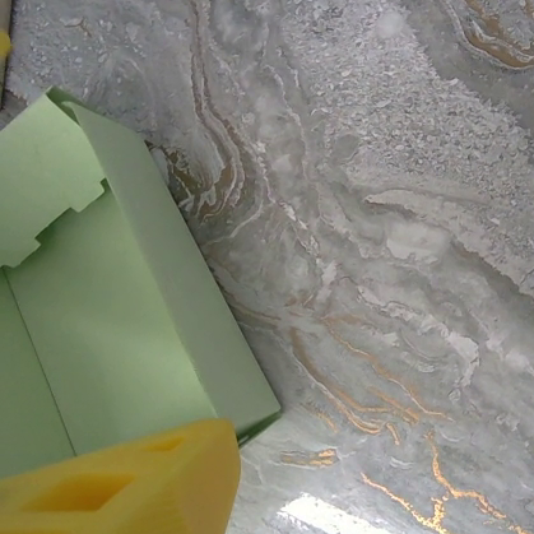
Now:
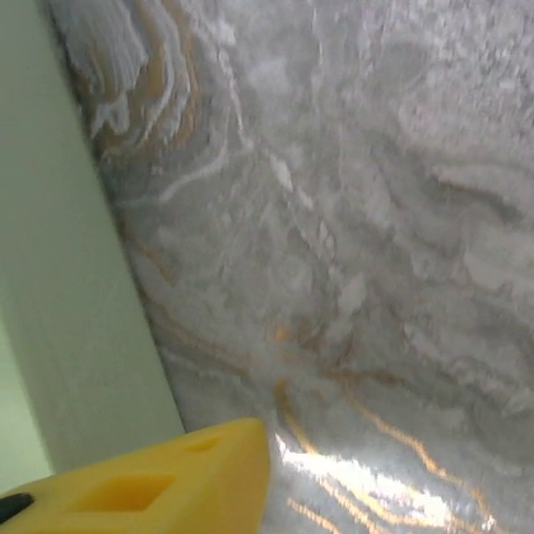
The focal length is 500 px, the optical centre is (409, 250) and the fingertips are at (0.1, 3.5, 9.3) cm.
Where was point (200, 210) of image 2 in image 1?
[250, 239]
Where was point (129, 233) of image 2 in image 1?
[215, 257]
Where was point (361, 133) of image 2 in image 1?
[328, 184]
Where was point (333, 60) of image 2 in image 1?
[312, 151]
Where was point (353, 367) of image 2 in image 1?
[332, 315]
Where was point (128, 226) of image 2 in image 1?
[214, 253]
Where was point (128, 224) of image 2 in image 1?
[214, 252]
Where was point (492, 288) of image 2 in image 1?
[404, 258]
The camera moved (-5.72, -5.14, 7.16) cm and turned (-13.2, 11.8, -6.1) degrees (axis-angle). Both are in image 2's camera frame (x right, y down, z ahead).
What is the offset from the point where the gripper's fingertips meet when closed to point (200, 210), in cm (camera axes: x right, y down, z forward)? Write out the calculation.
In image 1: (250, 239)
Lens distortion: small
Without the rotation = (250, 239) rotated by (13.2, -11.8, 6.1) degrees = (127, 88)
Parallax in y = 88 − 210 = -122 px
Pixels from centre = 88 − 250 = -162 px
Depth = (focal length × move down − pixels from centre × move ahead) ÷ parallax = (500 × (-5.14) − (-162) × 7.16) ÷ (-122) = (-2570 − (-1159.92)) ÷ (-122) = -1410.08 ÷ (-122) = 11.6 cm
Right of the camera = (x − centre x) × depth ÷ focal length = (200 − 409) × 11.6 ÷ 500 = -4.8 cm
Down from the camera = (y − centre y) × depth ÷ focal length = (210 − 250) × 11.6 ÷ 500 = -0.9 cm
From the fingertips = (right, down, depth) − fingertips = (-4.8, -0.9, 11.6) − (0.1, 3.5, 9.3) = (-4.9, -4.4, 2.3) cm
Would closing now pinch that exact spot? no
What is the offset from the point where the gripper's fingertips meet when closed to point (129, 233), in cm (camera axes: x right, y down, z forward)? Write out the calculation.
In image 1: (215, 257)
Lens distortion: small
Without the rotation = (215, 257) rotated by (13.2, -11.8, 6.1) degrees = (83, 104)
Parallax in y = 104 − 233 = -129 px
Pixels from centre = 104 − 250 = -146 px
Depth = (focal length × move down − pixels from centre × move ahead) ÷ parallax = (500 × (-5.14) − (-146) × 7.16) ÷ (-129) = (-2570 − (-1045.36)) ÷ (-129) = -1524.64 ÷ (-129) = 11.8 cm
Right of the camera = (x − centre x) × depth ÷ focal length = (129 − 409) × 11.8 ÷ 500 = -6.6 cm
Down from the camera = (y − centre y) × depth ÷ focal length = (233 − 250) × 11.8 ÷ 500 = -0.4 cm
From the fingertips = (right, down, depth) − fingertips = (-6.6, -0.4, 11.8) − (0.1, 3.5, 9.3) = (-6.7, -3.9, 2.5) cm
Would closing now pinch that exact spot? no
